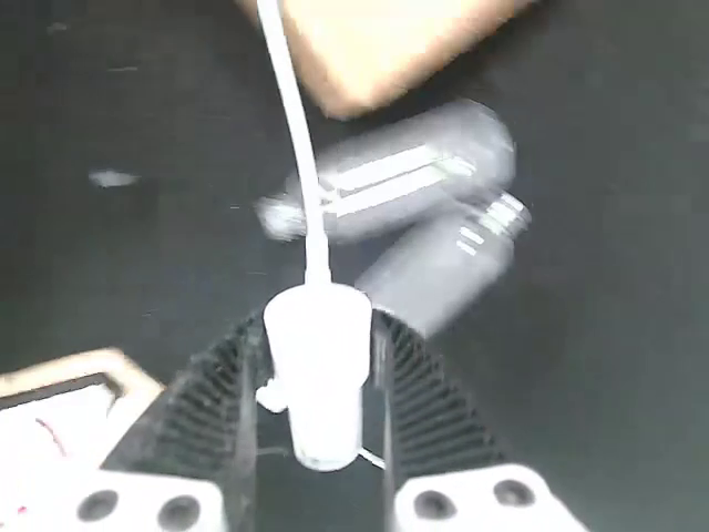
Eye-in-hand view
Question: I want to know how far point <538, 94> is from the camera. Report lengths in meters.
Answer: About 0.268 m.

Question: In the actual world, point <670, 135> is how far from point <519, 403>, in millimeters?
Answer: About 179 mm.

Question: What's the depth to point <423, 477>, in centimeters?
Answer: About 8.4 cm.

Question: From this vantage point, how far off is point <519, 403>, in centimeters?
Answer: About 29.9 cm.

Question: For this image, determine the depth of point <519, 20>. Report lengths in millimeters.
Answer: About 259 mm.

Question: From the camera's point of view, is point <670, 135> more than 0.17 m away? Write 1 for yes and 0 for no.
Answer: 1

